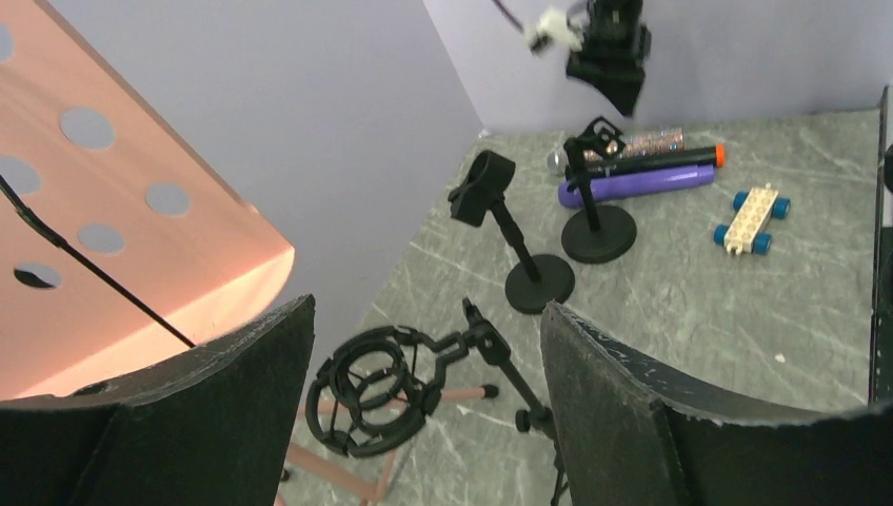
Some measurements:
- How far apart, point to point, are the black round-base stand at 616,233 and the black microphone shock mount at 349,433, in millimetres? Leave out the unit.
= 535
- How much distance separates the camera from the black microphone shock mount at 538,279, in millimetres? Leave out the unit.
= 699
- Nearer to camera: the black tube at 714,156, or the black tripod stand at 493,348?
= black tripod stand
